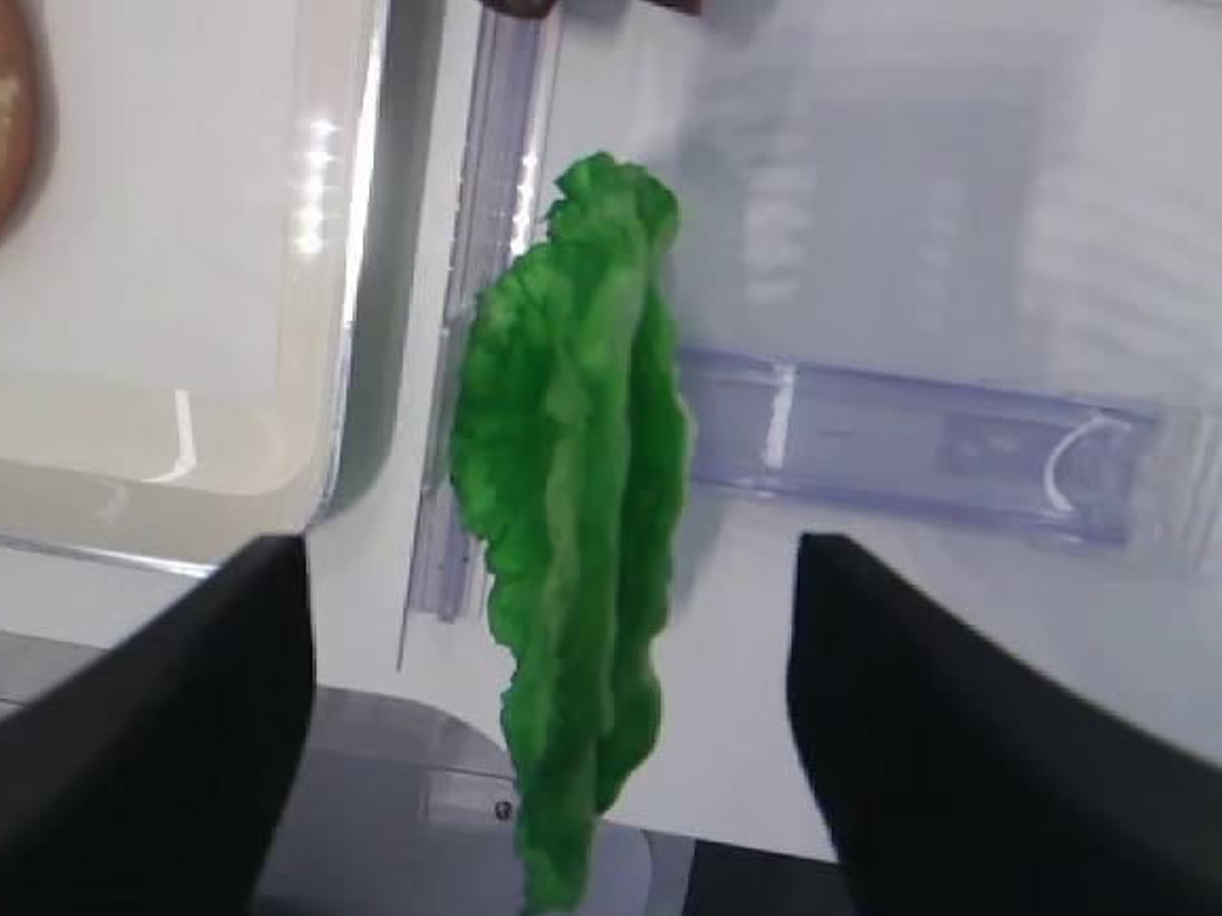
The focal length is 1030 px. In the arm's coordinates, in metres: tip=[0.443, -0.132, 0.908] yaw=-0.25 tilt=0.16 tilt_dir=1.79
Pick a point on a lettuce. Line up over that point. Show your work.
Lettuce: at (573, 421)
Spot straight below the gripper: (586, 372)
Offset right in the picture ≈ 0.002 m
Offset up in the picture ≈ 0.019 m (measured in the arm's xy plane; from this camera angle, the point appears below the landing spot)
Picture right, in the arm's axes = (cos(yaw), sin(yaw)) = (cos(-0.25), sin(-0.25)) = (0.969, -0.247)
Picture up, in the arm's axes = (-sin(yaw), cos(yaw)) = (0.247, 0.969)
Move = offset right × picture right + offset up × picture up = 0.002 × (0.969, -0.247) + 0.019 × (0.247, 0.969) = (0.007, 0.018) m
Target = tip + move = (0.443, -0.132) + (0.007, 0.018) = (0.450, -0.114) m
Distance to move = √(0.007² + 0.018²) = 0.019 m
Lined up before the move (within 0.02 m)? 0.019 < 0.02, so yes
